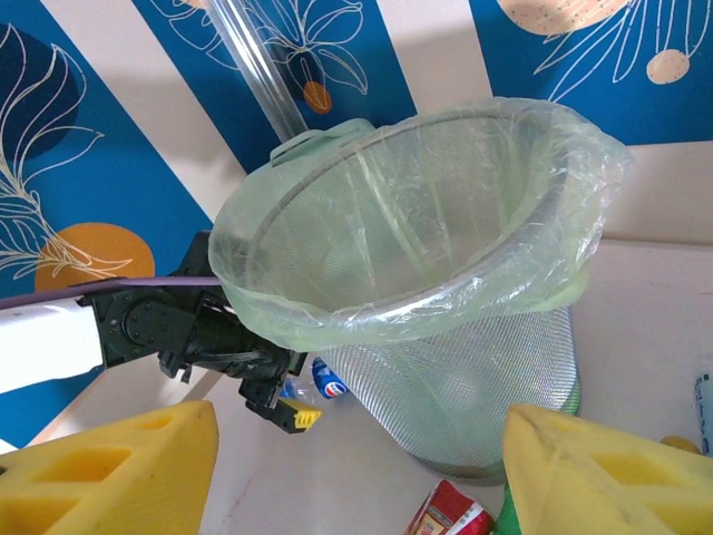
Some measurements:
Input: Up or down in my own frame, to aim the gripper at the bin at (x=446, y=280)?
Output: down
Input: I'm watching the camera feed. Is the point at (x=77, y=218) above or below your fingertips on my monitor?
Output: above
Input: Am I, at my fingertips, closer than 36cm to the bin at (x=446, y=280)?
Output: yes
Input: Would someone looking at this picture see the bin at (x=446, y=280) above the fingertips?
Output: yes
